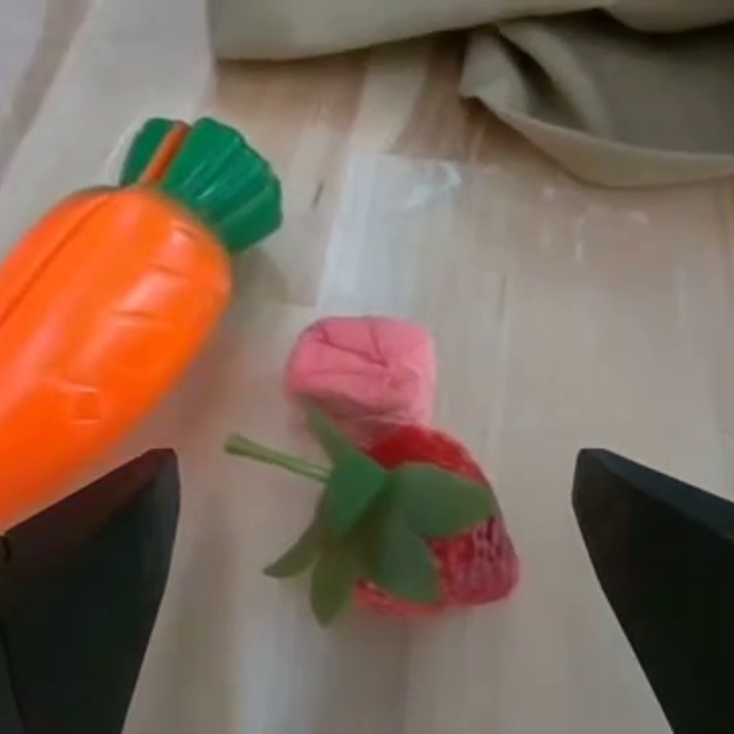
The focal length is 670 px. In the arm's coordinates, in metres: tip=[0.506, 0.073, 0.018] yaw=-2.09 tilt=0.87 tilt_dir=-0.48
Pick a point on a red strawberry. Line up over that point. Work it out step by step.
Red strawberry: at (418, 533)
Going straight down, the gripper lands at: (397, 479)
Error right in the image: about 0.001 m
Error up in the image: about -0.011 m
Image right, in the arm's axes = (cos(yaw), sin(yaw)) = (cos(-2.09), sin(-2.09)) = (-0.496, -0.868)
Image up, in the arm's axes = (-sin(yaw), cos(yaw)) = (0.868, -0.496)
Move = error right * image right + error up * image up = 0.001 * (-0.496, -0.868) + (-0.011) * (0.868, -0.496) = (-0.010, 0.005) m
New position = tip + move = (0.506, 0.073) + (-0.010, 0.005) = (0.496, 0.078) m
Distance to move = sqrt((-0.010)^2 + 0.005^2) = 0.011 m
Lined up before moving (within 0.02 m)? 0.011 < 0.02, so yes
